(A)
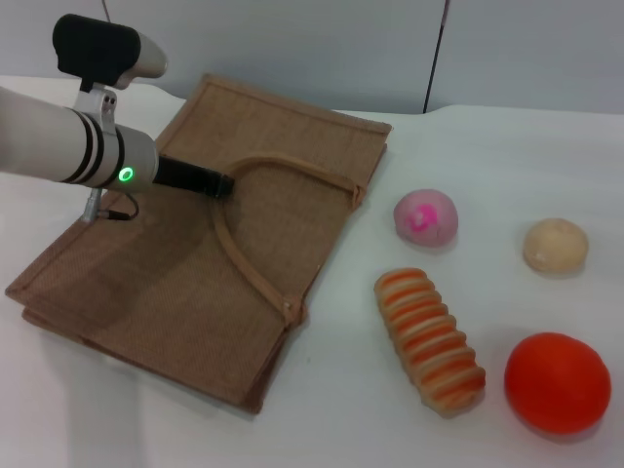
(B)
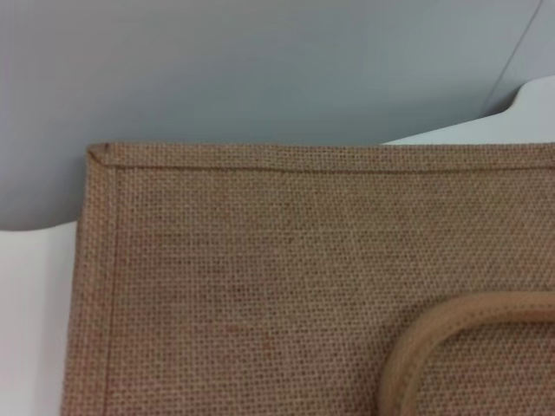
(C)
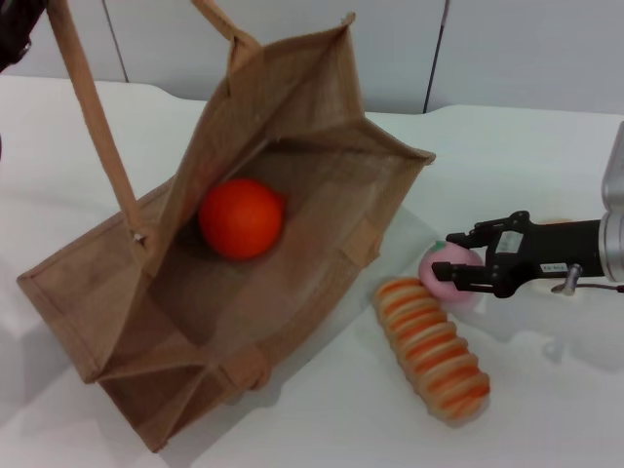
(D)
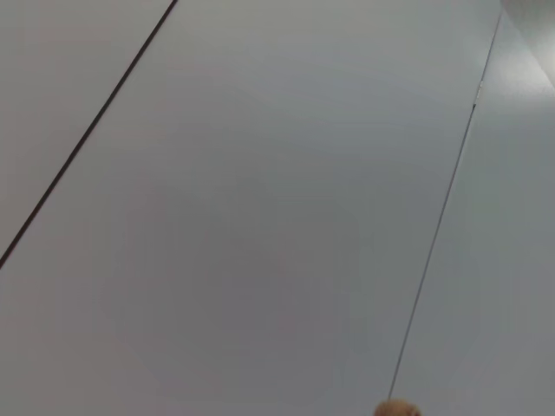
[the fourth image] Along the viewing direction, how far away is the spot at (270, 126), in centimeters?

45.7

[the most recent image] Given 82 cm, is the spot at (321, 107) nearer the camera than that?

Yes

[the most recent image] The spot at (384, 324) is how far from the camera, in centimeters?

52.7

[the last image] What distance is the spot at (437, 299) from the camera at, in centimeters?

58.8

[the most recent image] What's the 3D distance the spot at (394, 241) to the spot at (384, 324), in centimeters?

8.6

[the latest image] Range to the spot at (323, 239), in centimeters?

48.3

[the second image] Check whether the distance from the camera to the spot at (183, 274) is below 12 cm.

No

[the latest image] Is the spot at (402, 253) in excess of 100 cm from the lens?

No

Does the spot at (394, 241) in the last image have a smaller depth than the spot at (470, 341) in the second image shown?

No

